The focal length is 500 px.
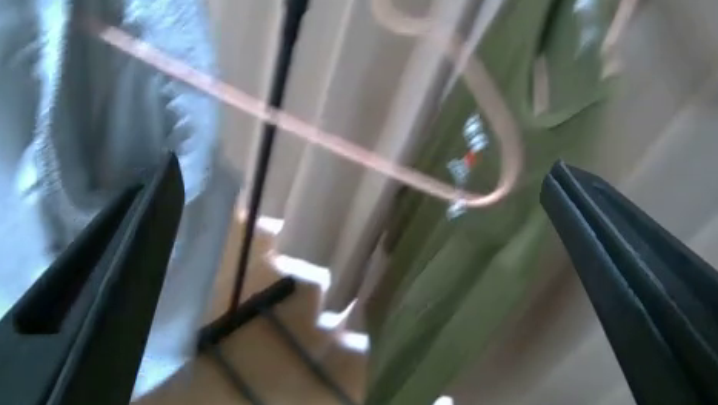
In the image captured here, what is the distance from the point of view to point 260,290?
46.12 inches

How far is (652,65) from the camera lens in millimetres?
553

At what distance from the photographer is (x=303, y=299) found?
1188 mm

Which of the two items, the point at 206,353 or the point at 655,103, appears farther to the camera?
the point at 206,353

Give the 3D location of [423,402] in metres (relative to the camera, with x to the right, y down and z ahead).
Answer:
(0.056, 0.177, 0.445)

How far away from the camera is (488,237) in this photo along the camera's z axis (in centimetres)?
36.3

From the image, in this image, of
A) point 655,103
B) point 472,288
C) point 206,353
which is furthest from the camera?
point 206,353

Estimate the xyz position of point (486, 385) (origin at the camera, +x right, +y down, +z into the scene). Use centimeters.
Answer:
(25.1, 36.4, 100.5)

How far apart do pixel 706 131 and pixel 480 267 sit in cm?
36.5

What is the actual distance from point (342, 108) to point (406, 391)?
529 millimetres

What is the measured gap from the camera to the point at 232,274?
1177 millimetres

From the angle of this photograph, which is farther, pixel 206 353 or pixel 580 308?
pixel 206 353

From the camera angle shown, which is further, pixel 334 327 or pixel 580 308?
pixel 334 327

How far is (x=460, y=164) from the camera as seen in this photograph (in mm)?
560

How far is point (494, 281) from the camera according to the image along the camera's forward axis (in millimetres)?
347

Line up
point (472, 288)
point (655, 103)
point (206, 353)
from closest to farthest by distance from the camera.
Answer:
1. point (472, 288)
2. point (655, 103)
3. point (206, 353)

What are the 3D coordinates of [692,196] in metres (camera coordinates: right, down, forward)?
(0.384, -0.007, 0.596)

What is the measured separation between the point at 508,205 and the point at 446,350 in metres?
0.126

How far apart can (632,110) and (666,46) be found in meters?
0.078

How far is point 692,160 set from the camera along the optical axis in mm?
576

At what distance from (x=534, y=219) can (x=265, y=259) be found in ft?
3.200

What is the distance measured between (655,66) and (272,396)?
34.82 inches

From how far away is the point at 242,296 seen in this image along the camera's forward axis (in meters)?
1.147
